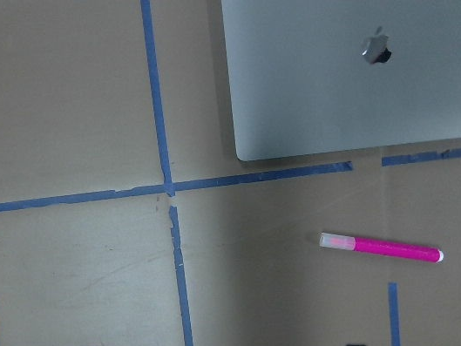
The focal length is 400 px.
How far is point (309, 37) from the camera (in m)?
0.428
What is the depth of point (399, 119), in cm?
43.2
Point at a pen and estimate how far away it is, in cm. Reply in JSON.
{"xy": [381, 248], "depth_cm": 44.8}
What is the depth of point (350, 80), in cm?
43.1
